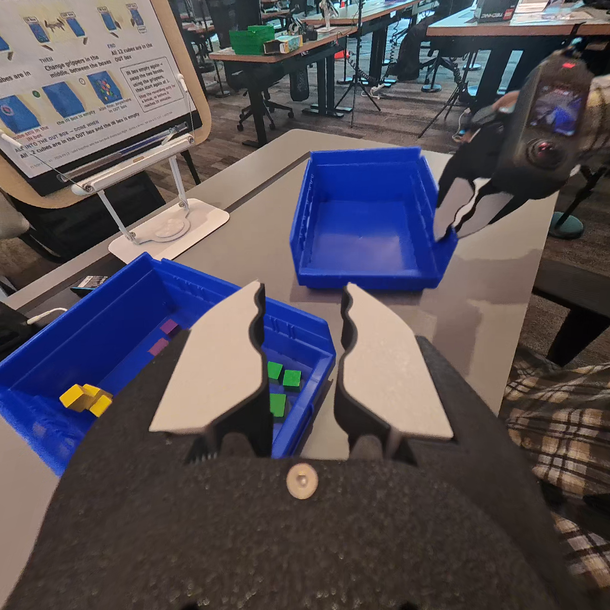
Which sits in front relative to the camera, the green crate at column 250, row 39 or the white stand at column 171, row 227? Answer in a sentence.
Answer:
When the green crate at column 250, row 39 and the white stand at column 171, row 227 are compared by distance to the camera, the closer is the white stand.
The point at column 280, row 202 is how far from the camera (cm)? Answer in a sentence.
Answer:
From the lens, the point at column 280, row 202 is about 59.5 cm away.
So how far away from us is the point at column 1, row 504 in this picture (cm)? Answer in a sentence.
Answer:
The camera sees the point at column 1, row 504 at a depth of 27.4 cm.
